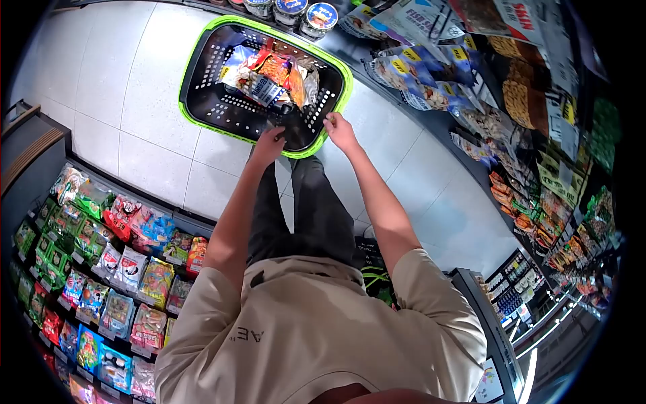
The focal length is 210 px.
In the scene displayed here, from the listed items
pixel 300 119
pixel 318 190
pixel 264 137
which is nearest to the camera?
pixel 264 137

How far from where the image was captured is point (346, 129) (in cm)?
49.0

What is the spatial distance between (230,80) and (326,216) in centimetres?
71.2

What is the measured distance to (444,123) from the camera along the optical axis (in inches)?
39.18

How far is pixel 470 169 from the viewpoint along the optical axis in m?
1.261

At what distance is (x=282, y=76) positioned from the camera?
75.4cm

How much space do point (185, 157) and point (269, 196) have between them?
0.753 meters

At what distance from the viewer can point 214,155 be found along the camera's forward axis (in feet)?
3.517

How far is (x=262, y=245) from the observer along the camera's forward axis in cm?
50.8

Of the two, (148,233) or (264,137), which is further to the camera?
(148,233)

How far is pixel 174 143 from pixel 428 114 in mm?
1454

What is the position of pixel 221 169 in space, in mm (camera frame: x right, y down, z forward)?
(-536, -120, 1127)

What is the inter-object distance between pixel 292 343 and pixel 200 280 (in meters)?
0.156

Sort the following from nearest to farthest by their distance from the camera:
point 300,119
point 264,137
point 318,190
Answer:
1. point 264,137
2. point 318,190
3. point 300,119

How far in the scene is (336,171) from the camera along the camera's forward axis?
1.234 meters

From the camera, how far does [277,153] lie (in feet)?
1.582

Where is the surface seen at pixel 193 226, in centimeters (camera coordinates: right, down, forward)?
(-82.4, 25.3, 124.1)

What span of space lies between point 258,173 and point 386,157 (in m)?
1.039

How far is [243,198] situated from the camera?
1.219ft

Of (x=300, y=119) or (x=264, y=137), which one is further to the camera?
(x=300, y=119)

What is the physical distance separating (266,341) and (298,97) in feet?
2.632

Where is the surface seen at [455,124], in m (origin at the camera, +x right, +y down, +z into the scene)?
(0.874, -0.400, 1.002)
